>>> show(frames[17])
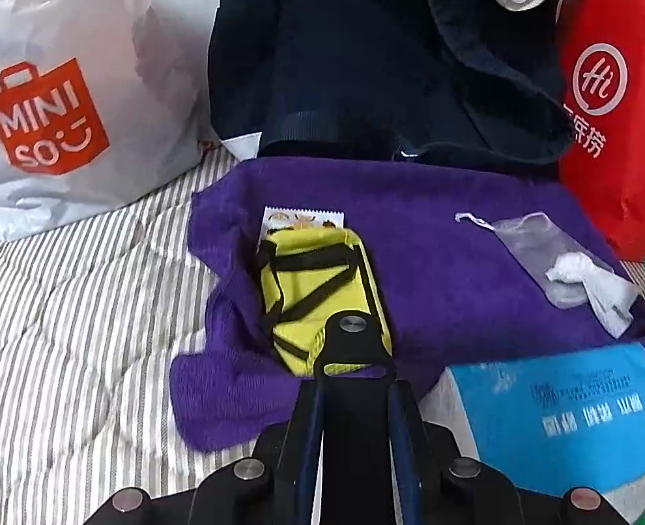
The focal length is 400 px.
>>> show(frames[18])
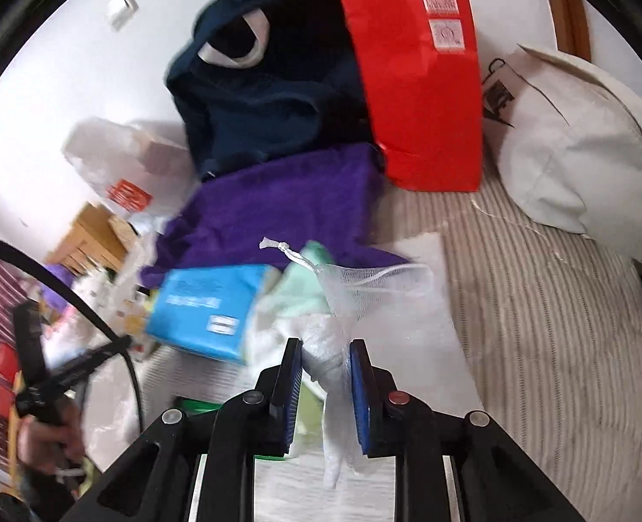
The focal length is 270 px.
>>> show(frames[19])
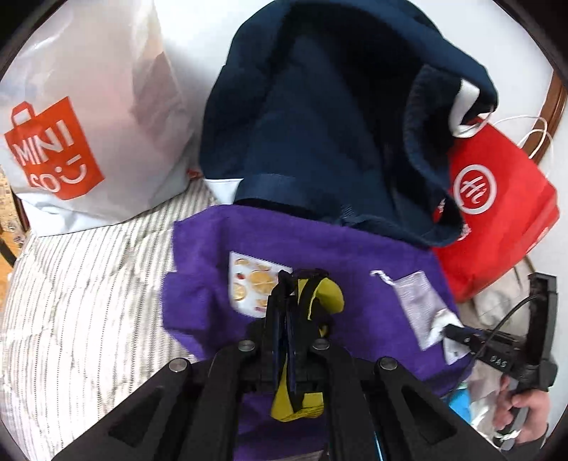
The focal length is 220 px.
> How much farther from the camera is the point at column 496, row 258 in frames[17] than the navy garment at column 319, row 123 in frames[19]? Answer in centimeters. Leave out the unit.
8.7
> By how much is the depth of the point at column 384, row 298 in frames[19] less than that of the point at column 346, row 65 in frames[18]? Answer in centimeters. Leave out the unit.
7.3
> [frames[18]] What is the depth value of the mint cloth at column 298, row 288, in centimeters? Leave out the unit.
21.4
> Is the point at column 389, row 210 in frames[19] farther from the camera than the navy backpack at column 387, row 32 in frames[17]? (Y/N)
N.
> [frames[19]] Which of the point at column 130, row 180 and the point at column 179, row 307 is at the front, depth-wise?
point at column 179, row 307
